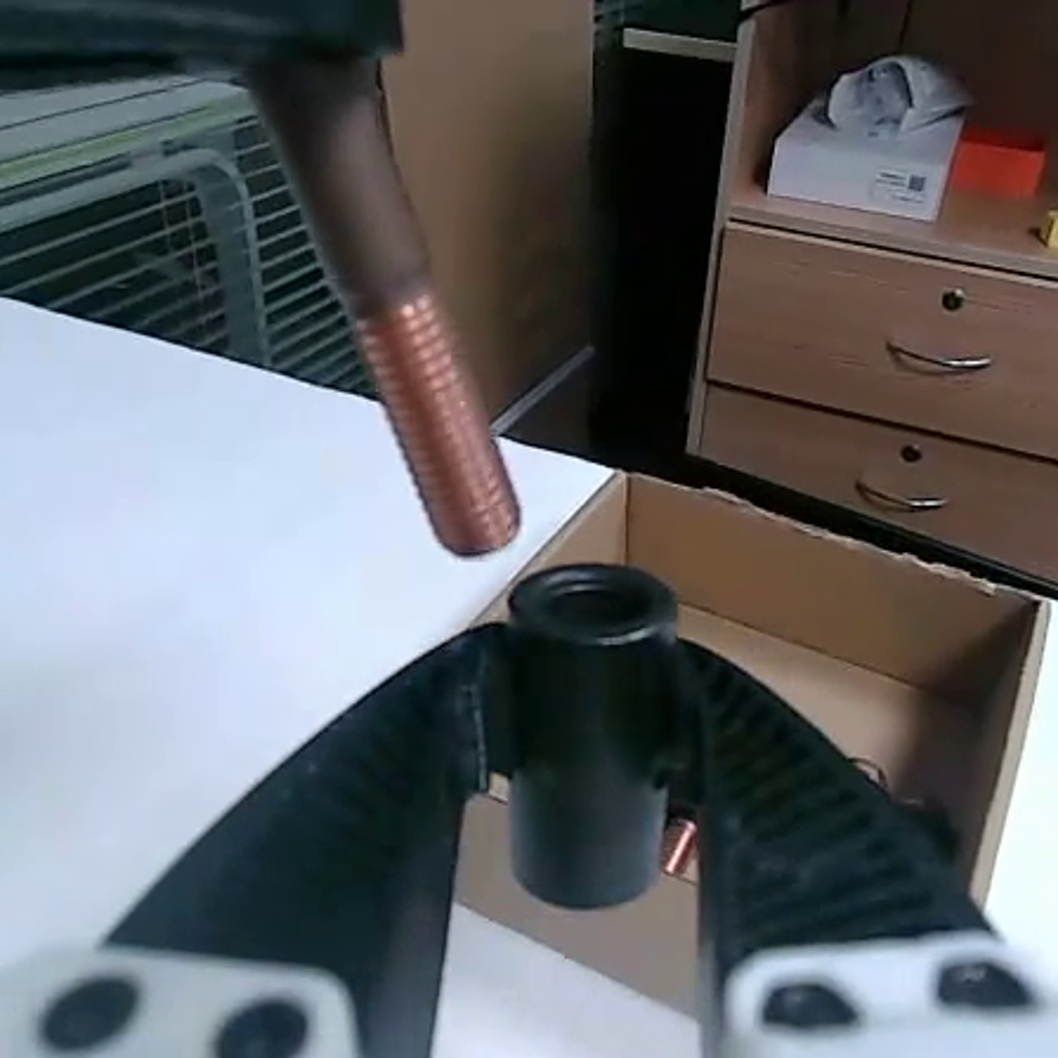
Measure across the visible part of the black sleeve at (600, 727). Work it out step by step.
Physical span ≈ 4.3 cm
Endpoints: (598, 908), (602, 565)
Span in the image = √((602 − 598)² + (908 − 565)²) = 343 px
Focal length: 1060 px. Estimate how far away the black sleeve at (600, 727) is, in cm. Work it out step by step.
Distance from the camera = focal length × physical span / span in the image = 1060 × 4.3 / 343 = 13.3 cm
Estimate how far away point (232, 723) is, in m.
0.35
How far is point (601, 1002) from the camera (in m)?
0.28
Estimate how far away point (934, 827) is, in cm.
30.5
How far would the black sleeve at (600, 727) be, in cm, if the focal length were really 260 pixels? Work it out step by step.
Distance from the camera = focal length × physical span / span in the image = 260 × 4.3 / 343 = 3.3 cm
